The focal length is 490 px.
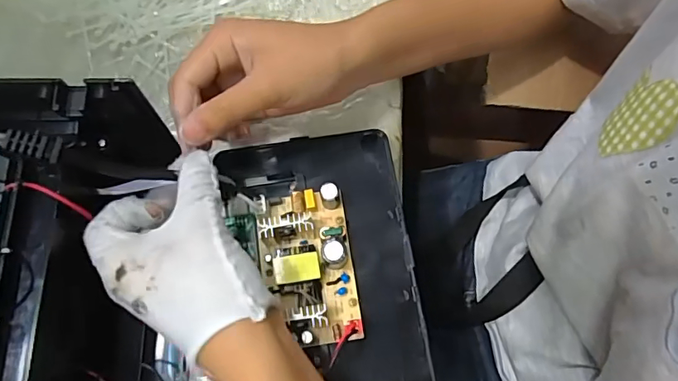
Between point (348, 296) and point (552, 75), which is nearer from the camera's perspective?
point (348, 296)

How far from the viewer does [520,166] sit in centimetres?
51.1

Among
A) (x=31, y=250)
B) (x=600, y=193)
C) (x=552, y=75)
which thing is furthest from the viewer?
(x=552, y=75)

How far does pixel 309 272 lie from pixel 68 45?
10.73 inches

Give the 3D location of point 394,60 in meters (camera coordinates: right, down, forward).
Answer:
(0.038, -0.089, 0.335)

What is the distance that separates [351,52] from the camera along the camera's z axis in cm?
30.5

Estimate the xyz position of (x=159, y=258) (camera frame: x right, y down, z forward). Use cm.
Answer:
(-8.9, 3.4, 24.3)

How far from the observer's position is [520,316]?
0.420 m

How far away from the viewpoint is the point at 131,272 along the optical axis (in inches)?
9.58

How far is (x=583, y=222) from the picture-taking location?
0.315 metres

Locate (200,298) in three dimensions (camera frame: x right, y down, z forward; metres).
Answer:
(-0.066, 0.051, 0.232)

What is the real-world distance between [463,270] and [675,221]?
0.278 m

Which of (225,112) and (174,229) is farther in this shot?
(225,112)

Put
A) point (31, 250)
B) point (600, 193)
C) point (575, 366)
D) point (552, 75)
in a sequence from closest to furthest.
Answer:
point (31, 250), point (600, 193), point (575, 366), point (552, 75)

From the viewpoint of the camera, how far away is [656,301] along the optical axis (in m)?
0.259

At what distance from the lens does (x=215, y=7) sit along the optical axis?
1.311ft

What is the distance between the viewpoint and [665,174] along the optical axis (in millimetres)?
248

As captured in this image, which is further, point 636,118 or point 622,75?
point 622,75

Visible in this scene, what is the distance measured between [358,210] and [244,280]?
0.423 ft

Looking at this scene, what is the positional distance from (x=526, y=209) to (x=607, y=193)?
0.181m

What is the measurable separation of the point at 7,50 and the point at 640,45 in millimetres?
463

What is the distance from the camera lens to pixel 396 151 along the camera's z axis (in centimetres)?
37.7

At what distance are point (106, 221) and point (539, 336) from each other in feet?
1.103
